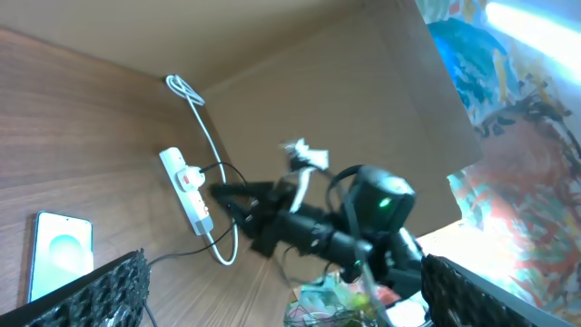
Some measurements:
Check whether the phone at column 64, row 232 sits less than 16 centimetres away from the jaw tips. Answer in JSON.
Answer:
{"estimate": false}
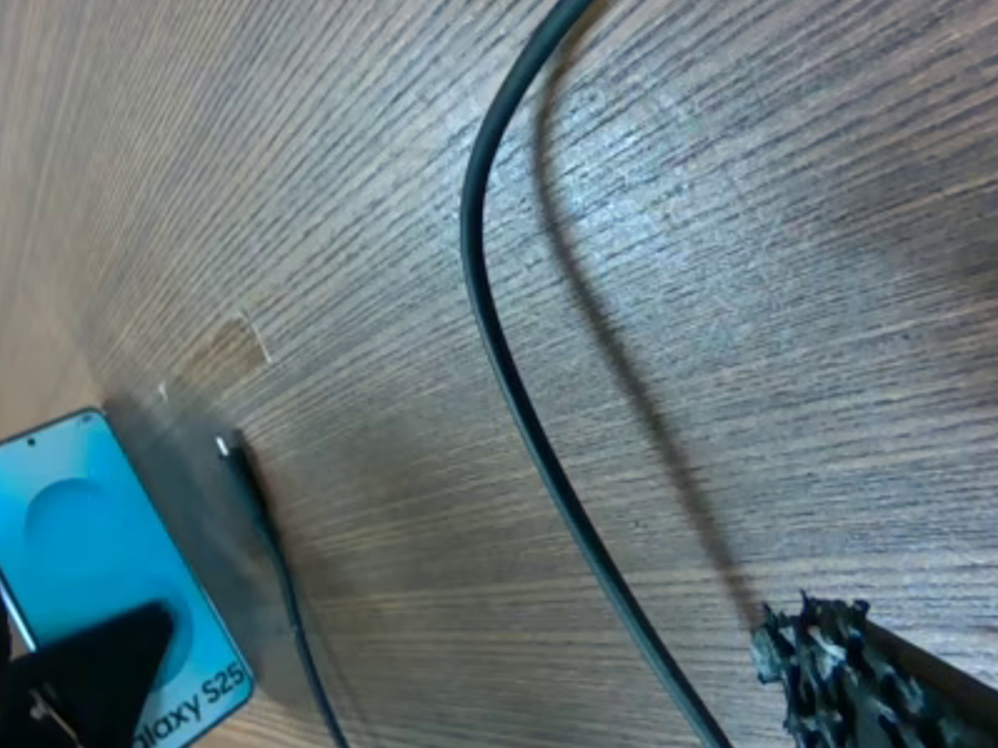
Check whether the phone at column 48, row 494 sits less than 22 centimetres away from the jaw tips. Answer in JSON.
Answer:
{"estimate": false}
